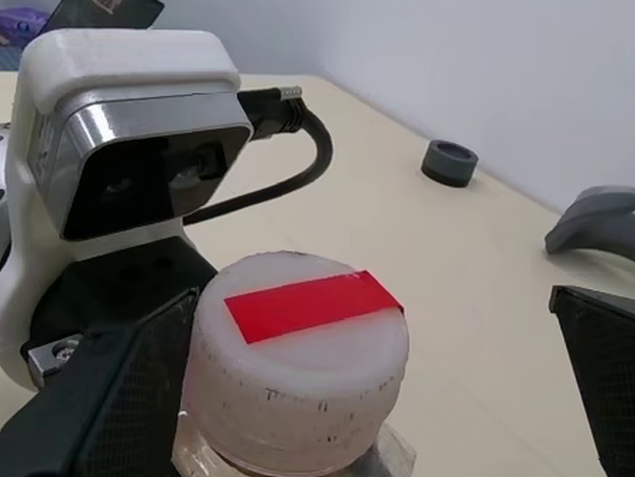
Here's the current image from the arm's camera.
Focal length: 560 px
Depth estimate for the cap at (294,361), please.
(A) 0.094 meters (B) 0.065 meters
(A) 0.094 meters
What distance separates the surface at (110,143) from the camera?
(A) 0.024 meters (B) 0.110 meters (C) 0.066 meters (D) 0.040 meters
(B) 0.110 meters
Say the depth of the surface at (99,133).
(A) 0.051 meters (B) 0.035 meters (C) 0.075 meters (D) 0.110 meters
(D) 0.110 meters
what depth is the surface at (247,419) at
(A) 0.095 meters (B) 0.023 meters (C) 0.047 meters
(A) 0.095 meters
